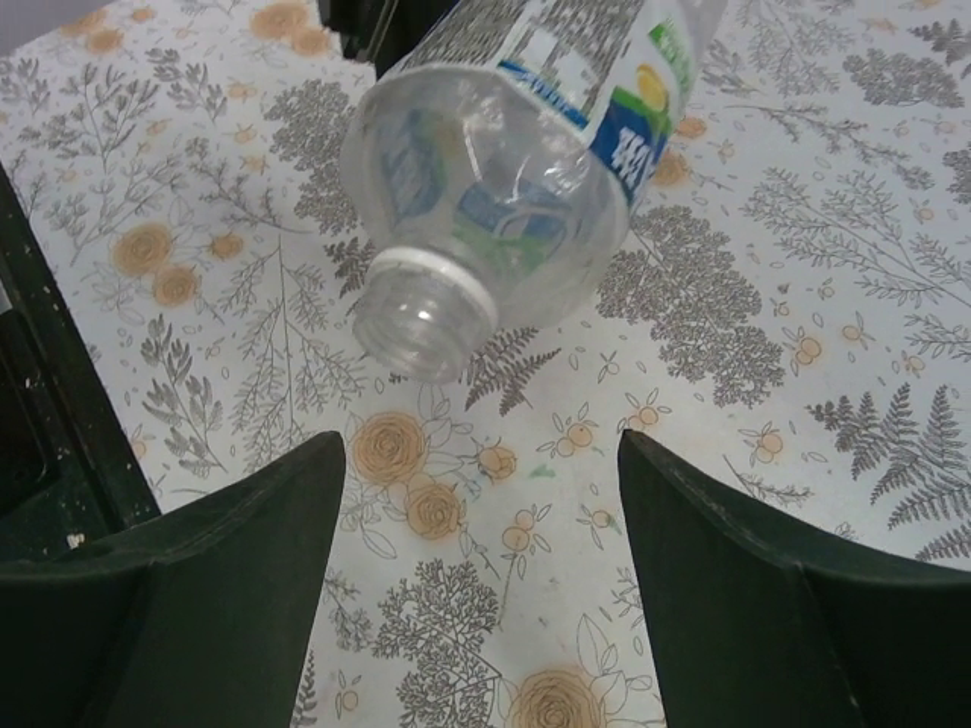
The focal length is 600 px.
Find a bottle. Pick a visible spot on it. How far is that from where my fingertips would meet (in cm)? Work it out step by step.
Where the fingertips would meet: at (480, 447), depth ≈ 14.9 cm
Bottle: at (501, 155), depth ≈ 12.6 cm
Forward = object depth - fingertip depth = 12.6 - 14.9 = -2.3 cm
Right of the fingertips ≈ 0.5 cm
Down from the fingertips ≈ -6.5 cm
Straight-line distance = sqrt(forward^2 + right^2 + down^2) = sqrt((-2.3)^2 + 0.5^2 + (-6.5)^2) = 6.9 cm
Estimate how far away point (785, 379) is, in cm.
30.7
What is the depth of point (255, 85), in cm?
43.1
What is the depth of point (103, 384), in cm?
33.8
